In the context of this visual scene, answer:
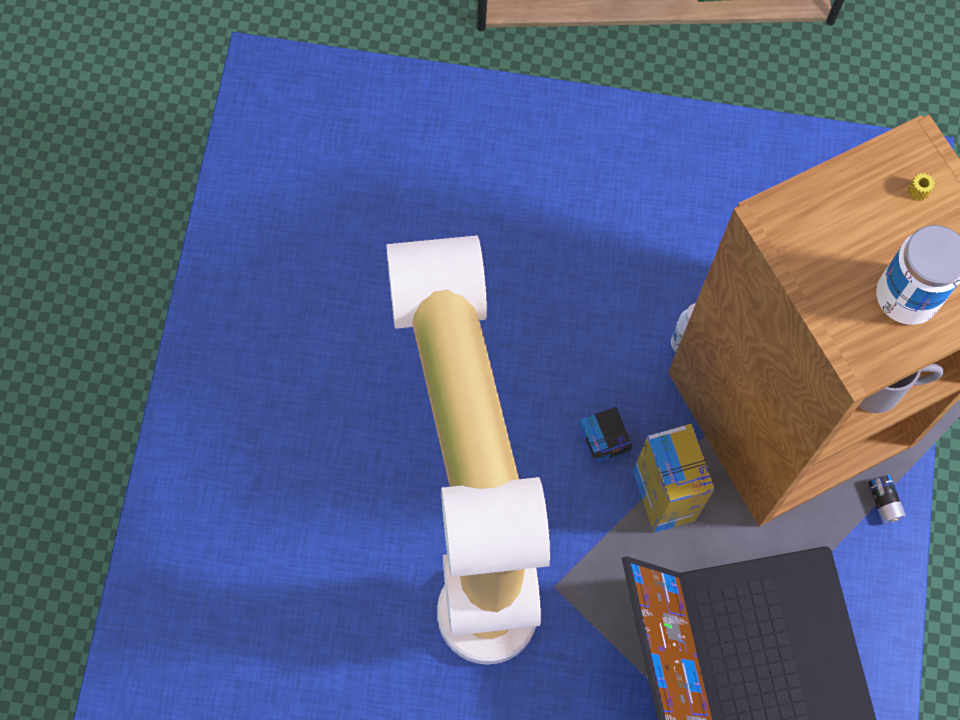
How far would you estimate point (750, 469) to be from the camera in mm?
2245

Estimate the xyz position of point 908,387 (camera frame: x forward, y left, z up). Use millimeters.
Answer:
(2001, -515, -33)

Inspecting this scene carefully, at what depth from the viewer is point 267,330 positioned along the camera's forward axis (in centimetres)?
240.7

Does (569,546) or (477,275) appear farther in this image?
(569,546)

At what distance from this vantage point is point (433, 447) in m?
2.354

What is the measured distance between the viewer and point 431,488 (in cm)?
233.4

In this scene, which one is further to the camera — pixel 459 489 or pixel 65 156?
pixel 65 156

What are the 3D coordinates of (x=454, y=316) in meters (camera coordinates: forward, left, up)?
(1.990, 0.030, 0.052)

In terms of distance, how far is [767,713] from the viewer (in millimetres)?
2227

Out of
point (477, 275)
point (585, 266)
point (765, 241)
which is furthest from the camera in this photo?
point (585, 266)

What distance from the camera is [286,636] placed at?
2.259 meters

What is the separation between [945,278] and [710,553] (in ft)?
2.325

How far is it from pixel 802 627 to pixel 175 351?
962 mm

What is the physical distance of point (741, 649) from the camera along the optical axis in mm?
2255

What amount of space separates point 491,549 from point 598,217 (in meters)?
0.764

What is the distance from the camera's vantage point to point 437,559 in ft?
7.546

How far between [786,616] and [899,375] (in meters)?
0.571
